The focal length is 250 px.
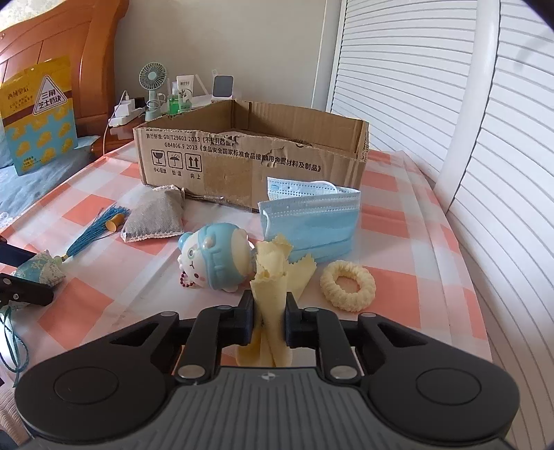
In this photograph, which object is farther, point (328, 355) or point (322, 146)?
point (322, 146)

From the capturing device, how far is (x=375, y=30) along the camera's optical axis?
0.52 meters

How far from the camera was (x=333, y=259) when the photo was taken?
21.4cm

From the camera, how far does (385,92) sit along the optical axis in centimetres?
54.7

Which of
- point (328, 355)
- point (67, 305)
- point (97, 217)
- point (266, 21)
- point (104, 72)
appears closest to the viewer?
point (328, 355)

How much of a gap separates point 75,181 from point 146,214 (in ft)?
0.65

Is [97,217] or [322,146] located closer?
[97,217]

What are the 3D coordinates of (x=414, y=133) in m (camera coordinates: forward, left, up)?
(0.460, -0.320, 0.227)

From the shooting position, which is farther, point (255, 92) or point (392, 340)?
point (255, 92)

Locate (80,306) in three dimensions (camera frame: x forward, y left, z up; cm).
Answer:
(15.4, 14.3, -5.3)

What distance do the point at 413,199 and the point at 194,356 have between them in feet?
1.15

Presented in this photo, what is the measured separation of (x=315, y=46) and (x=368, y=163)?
0.77m

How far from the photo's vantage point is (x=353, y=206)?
7.97 inches

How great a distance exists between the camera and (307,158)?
8.20 inches

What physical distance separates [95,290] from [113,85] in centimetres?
92.7

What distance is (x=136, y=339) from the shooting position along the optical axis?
0.07 meters

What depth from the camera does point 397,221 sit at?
268 mm

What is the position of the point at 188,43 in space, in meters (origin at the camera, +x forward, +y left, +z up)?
(0.759, 0.304, 0.754)

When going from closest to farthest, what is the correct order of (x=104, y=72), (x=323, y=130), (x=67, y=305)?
(x=67, y=305), (x=323, y=130), (x=104, y=72)

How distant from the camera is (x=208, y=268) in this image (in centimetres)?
15.9

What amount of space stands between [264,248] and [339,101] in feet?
3.03

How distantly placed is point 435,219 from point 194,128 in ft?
1.20

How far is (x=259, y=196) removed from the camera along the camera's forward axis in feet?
0.81
